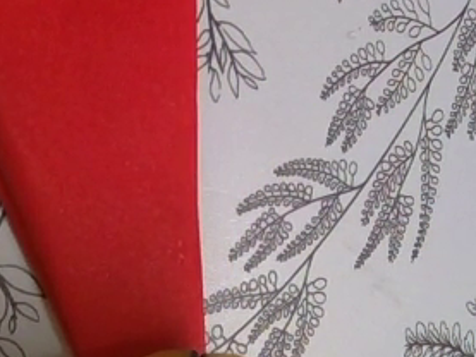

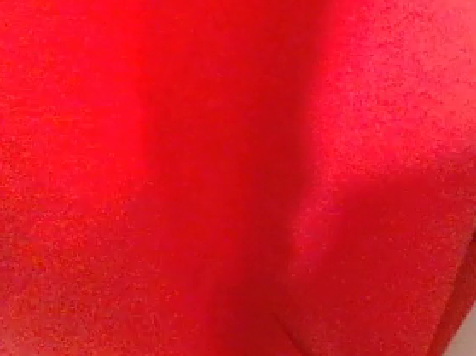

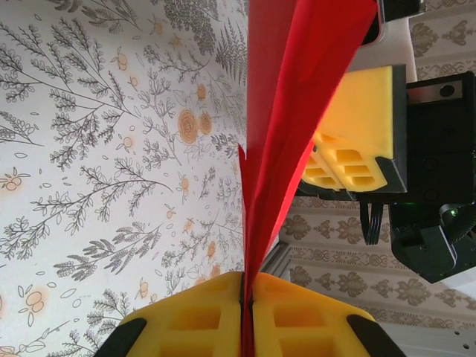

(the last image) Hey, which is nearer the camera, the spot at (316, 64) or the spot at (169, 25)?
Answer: The spot at (316, 64)
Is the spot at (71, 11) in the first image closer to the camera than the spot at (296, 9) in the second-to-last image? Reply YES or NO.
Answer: NO
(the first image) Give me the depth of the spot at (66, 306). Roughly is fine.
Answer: About 9 centimeters
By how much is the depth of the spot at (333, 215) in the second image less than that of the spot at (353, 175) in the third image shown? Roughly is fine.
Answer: 6 centimeters
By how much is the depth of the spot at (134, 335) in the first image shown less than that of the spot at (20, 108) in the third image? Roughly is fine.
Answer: 8 centimeters
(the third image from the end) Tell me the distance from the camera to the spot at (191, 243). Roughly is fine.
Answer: About 10 centimeters
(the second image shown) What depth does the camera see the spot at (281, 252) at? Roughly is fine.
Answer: About 7 centimeters
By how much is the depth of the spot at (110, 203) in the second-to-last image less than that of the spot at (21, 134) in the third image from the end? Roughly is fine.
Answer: 2 centimeters
